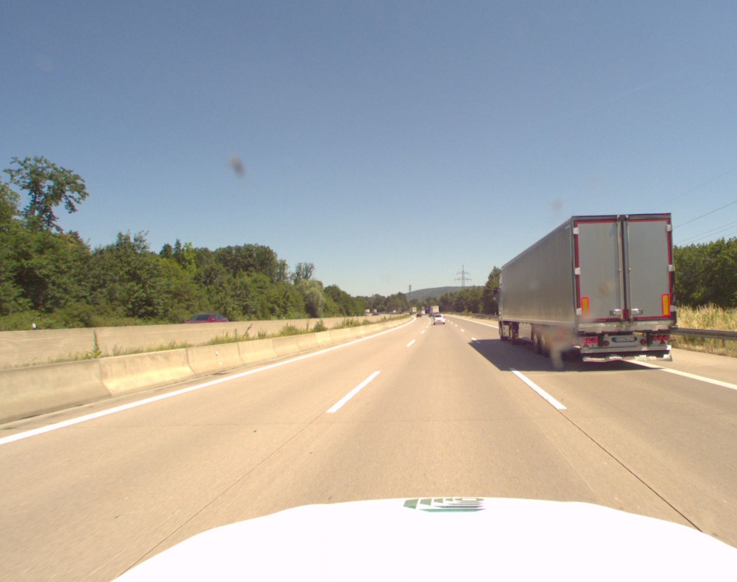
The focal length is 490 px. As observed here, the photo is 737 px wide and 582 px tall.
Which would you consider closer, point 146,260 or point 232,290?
point 146,260

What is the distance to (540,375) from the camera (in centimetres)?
1092

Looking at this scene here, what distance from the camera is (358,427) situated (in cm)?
665

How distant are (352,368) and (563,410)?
8.22 m

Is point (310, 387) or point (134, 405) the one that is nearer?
point (134, 405)

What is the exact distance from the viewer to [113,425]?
7900 millimetres

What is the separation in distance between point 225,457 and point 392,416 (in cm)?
257

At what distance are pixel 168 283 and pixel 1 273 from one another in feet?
59.8

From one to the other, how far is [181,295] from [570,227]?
2351 inches

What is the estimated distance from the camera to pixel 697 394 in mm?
7702

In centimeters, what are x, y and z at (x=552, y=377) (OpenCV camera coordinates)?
(417, 191, 1051)

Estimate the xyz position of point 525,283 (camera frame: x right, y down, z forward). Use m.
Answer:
(6.29, -0.29, 18.82)

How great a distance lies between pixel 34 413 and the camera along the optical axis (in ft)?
30.5

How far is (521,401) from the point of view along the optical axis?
785 centimetres

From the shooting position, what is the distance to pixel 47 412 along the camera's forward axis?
30.8 ft

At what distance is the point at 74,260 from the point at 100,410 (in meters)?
50.2

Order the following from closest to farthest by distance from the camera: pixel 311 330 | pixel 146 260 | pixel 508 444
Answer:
pixel 508 444 → pixel 311 330 → pixel 146 260

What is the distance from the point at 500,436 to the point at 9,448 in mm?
5966

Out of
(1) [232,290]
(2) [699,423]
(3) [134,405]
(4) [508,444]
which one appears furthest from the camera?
(1) [232,290]

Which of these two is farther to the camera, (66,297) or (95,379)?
(66,297)

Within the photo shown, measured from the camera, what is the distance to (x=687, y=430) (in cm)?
544

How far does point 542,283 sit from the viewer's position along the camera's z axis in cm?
1572

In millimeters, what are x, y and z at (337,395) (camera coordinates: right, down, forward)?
(-525, 1988, 9624)
